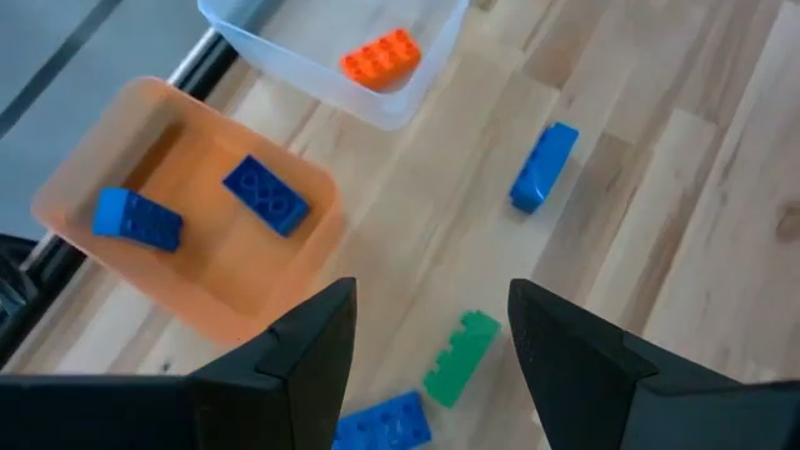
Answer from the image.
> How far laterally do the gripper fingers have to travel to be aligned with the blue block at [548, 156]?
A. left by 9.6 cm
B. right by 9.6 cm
B
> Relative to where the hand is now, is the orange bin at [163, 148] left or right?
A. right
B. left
B
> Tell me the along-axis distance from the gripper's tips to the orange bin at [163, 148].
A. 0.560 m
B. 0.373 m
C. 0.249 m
C
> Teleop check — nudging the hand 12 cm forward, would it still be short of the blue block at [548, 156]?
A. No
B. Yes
B
